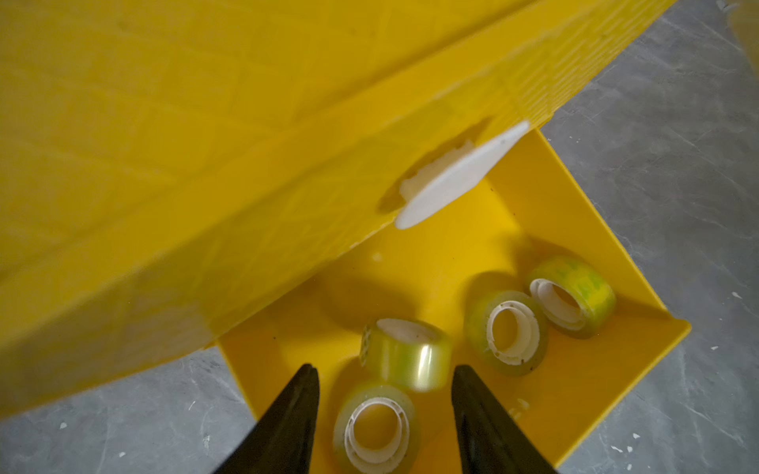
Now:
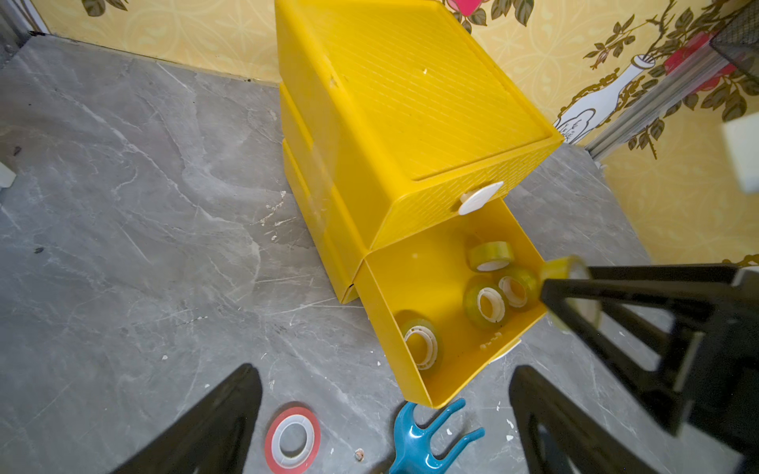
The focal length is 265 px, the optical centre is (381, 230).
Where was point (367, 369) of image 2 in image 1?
hidden
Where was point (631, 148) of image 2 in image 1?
out of view
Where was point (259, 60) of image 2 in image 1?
out of view
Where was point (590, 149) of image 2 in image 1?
out of view
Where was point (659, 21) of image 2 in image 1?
out of view
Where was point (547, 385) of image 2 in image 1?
on the gripper
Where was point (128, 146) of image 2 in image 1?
out of view
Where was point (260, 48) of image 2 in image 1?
out of view
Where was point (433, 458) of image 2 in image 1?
out of view
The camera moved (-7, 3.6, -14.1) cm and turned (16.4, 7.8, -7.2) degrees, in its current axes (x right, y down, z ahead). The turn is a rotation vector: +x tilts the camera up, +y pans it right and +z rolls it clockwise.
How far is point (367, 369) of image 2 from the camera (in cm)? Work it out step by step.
Match in image 1: hidden, so can't triangulate
Estimated depth ≈ 31.3 cm
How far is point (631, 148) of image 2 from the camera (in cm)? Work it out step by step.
Match in image 1: out of view, so can't triangulate
Estimated depth ≈ 67.0 cm
